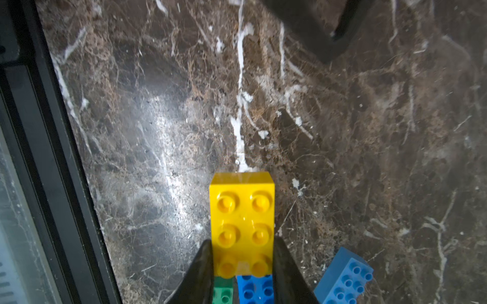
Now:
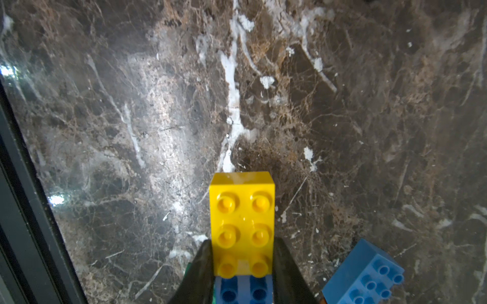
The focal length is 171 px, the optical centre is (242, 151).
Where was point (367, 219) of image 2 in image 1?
[344, 231]
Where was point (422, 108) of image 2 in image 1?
[375, 147]
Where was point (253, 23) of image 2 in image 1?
[252, 97]
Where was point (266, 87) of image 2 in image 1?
[263, 137]
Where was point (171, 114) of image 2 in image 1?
[195, 159]
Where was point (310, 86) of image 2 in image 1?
[293, 136]
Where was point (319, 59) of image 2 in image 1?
[298, 118]
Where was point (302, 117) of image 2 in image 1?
[289, 157]
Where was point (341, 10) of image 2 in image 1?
[311, 86]
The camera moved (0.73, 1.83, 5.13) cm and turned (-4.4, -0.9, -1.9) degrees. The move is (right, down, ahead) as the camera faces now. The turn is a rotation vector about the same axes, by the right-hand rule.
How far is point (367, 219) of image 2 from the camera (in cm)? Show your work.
Same point in image 1: (344, 231)
Lens distortion: small, but non-square pixels can throw off triangulation
Depth ≈ 15.5 cm
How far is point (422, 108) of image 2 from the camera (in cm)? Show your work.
Same point in image 1: (375, 147)
Lens distortion: small
Without the rotation = (375, 147) rotated by (4.4, 0.9, 1.9) degrees = (380, 138)
Parallax in x = 380 - 422 = -42 px
Pixels from centre = 380 - 242 = 138 px
Depth = (focal length · move right - pixels from centre · move ahead) / parallax = (171 · 0.73 - 138 · 5.13) / (-42) = (124.83 - 707.94) / (-42) = -583.11 / (-42) = 13.9 cm
